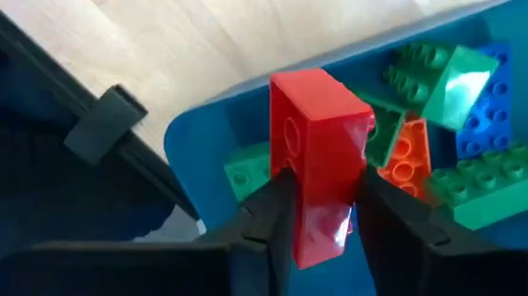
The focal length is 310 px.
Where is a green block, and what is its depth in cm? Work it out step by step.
Position in the image: (500, 184)
Opposite edges: (487, 152), (511, 215)
Span in the image = √((511 - 487)² + (215 - 152)²) = 67 px
True span ≈ 3.6 cm
Distance = focal length × true span / span in the image = 310 × 3.6 / 67 = 16.7 cm
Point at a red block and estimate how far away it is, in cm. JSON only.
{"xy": [321, 119], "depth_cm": 8.7}
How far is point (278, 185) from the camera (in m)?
0.087
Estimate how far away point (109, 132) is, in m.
0.195
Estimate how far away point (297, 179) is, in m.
0.095
